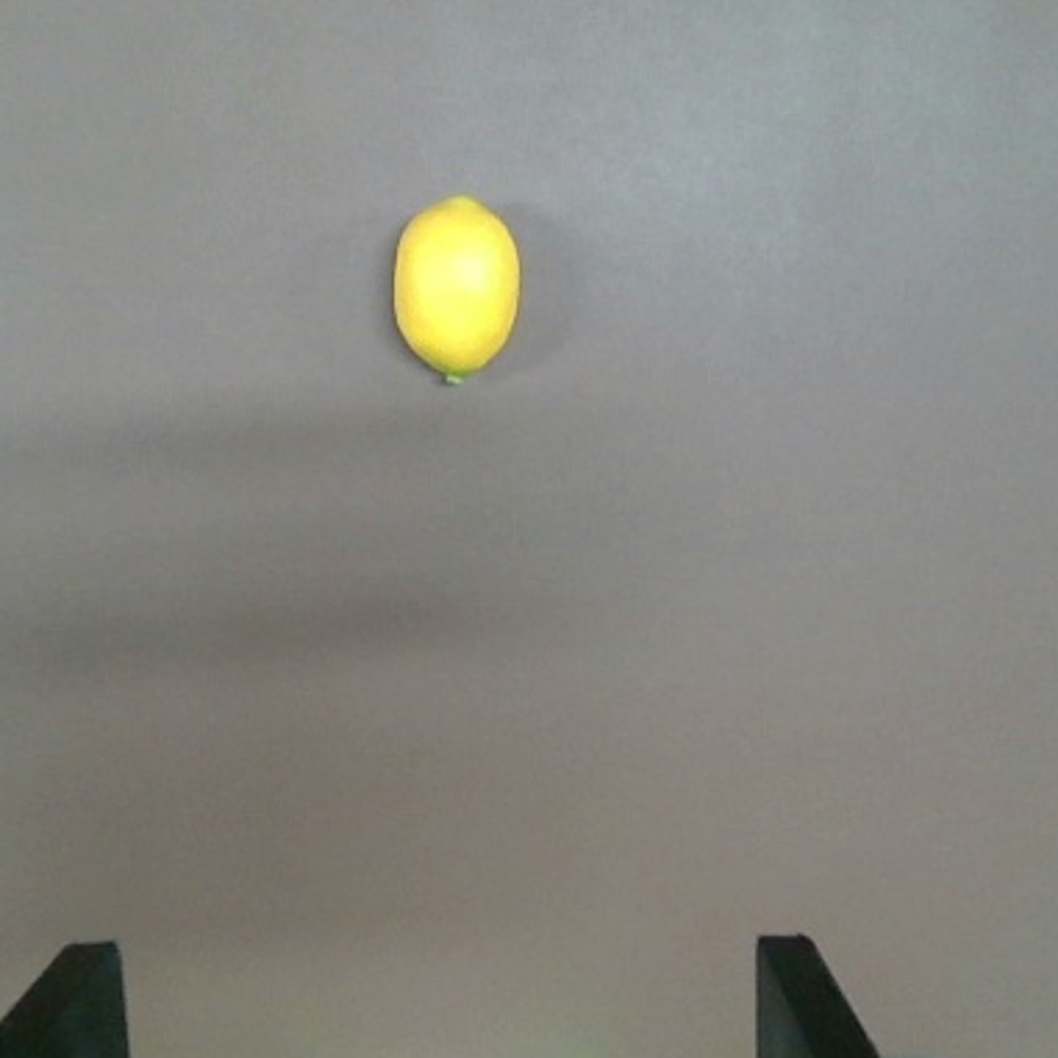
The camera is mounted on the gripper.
Operator: Looking at the yellow lemon, how wide is it?
Robot: 60 millimetres.
Operator: What's the overall length of the yellow lemon?
Robot: 90 millimetres.
